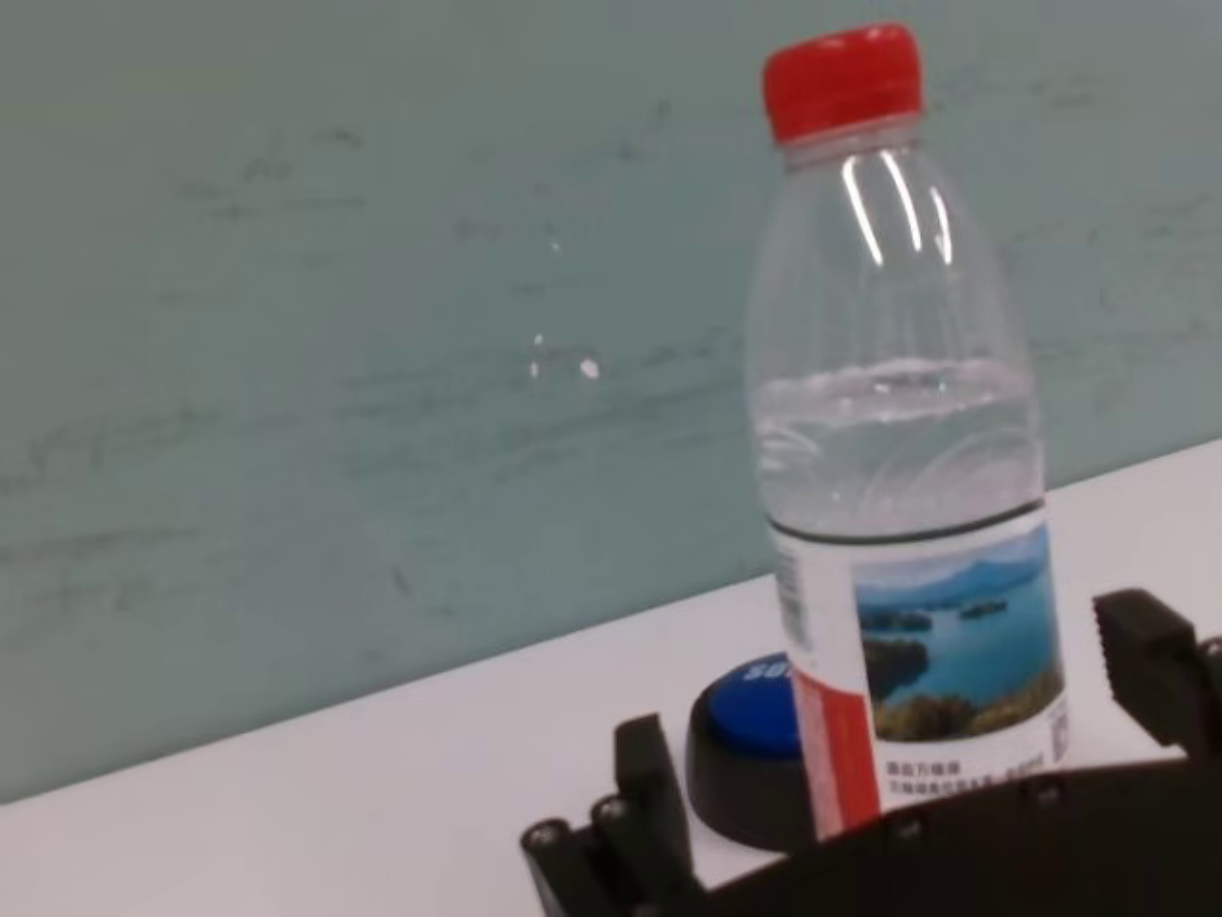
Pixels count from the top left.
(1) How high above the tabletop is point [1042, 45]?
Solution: Its height is 234mm.
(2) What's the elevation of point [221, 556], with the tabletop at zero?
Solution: It's 78mm up.
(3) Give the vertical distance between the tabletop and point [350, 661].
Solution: Its height is 16mm.
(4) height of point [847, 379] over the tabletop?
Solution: It's 161mm up.
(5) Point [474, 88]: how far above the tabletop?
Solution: Its height is 251mm.
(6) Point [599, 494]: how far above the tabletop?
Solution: It's 63mm up.
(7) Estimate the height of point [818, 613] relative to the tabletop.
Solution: Its height is 111mm.
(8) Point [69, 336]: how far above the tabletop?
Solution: It's 179mm up.
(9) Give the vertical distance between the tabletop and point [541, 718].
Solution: Its height is 0mm.
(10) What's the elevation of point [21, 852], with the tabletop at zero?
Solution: It's 0mm up.
